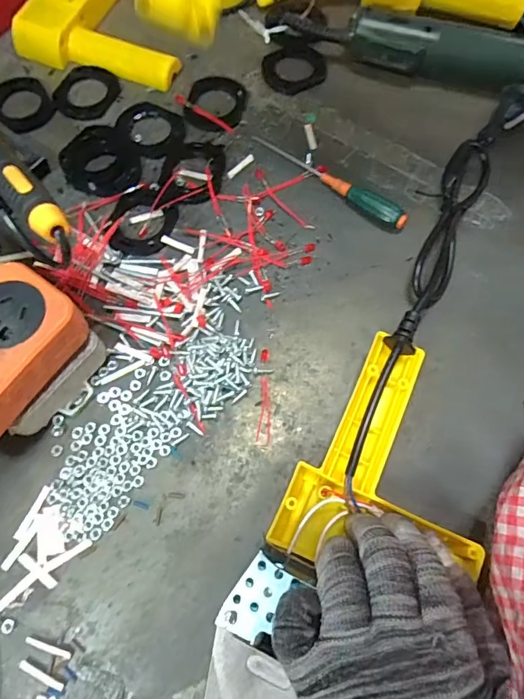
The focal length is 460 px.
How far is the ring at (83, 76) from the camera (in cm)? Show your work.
Edge pixels: (53, 93), (120, 93)
Real size parallel to the image plane ≈ 6.0 cm
Apparent size = 120 − 53 = 67 px
Depth = focal length × real size / apparent size = 460 × 6.0 / 67 = 41.2 cm
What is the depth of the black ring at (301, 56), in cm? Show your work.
Edge pixels: (261, 69), (327, 69)
Real size parallel to the image plane ≈ 6.1 cm
Apparent size = 327 − 261 = 66 px
Depth = focal length × real size / apparent size = 460 × 6.1 / 66 = 42.5 cm
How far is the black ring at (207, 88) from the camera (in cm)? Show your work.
Edge pixels: (183, 109), (245, 109)
Real size parallel to the image plane ≈ 5.5 cm
Apparent size = 245 − 183 = 62 px
Depth = focal length × real size / apparent size = 460 × 5.5 / 62 = 40.8 cm
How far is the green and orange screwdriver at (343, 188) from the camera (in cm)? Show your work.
Edge pixels: (253, 136), (405, 224)
Real size parallel to the image plane ≈ 14.1 cm
Apparent size = √((405 − 253)² + (224 − 136)²) = 176 px
Depth = focal length × real size / apparent size = 460 × 14.1 / 176 = 36.9 cm
